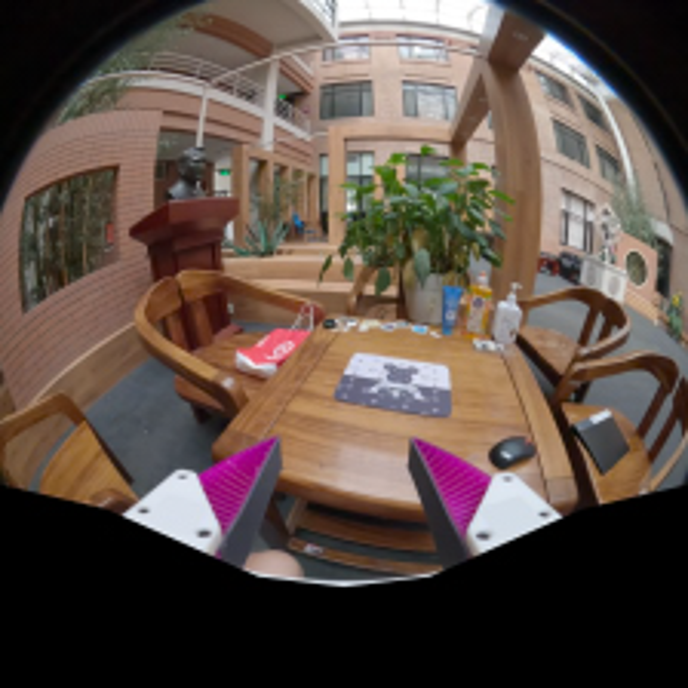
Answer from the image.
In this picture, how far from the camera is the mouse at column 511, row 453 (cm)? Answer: The mouse at column 511, row 453 lies at roughly 37.6 cm from the camera.
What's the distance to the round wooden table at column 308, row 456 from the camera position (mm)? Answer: The camera sees the round wooden table at column 308, row 456 at a depth of 426 mm.
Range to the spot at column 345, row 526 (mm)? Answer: The spot at column 345, row 526 has a depth from the camera of 708 mm.
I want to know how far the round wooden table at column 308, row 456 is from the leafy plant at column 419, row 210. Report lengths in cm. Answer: The distance of the round wooden table at column 308, row 456 from the leafy plant at column 419, row 210 is about 111.7 cm.
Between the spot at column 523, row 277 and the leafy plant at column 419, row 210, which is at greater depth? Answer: Ranking the spot at column 523, row 277 and the leafy plant at column 419, row 210 by depth, the farther comes out as the spot at column 523, row 277.
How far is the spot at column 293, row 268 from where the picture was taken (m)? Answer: The camera sees the spot at column 293, row 268 at a depth of 2.561 m.
